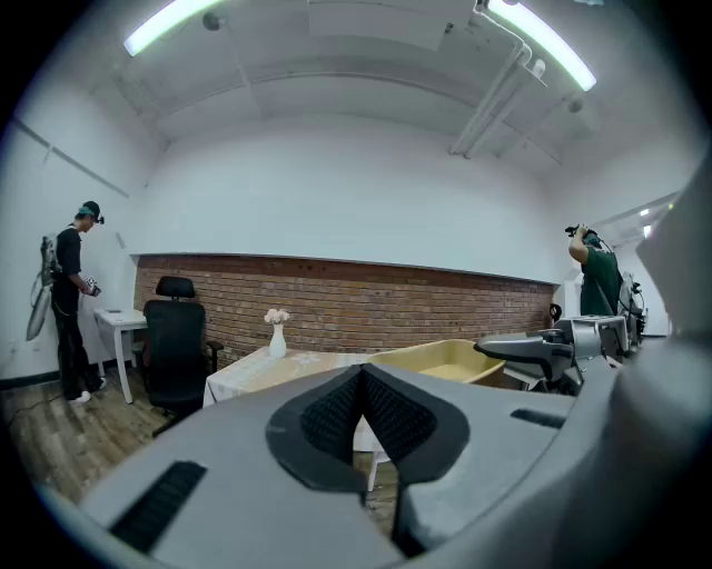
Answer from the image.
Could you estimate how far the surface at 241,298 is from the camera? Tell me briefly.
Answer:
Depth: 1.30 m.
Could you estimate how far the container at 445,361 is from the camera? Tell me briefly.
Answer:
Depth: 0.25 m.
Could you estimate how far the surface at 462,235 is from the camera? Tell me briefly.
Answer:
Depth: 1.38 m.
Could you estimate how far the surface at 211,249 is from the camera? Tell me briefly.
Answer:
Depth: 1.17 m.
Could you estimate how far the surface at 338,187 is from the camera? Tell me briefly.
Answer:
Depth: 1.31 m.
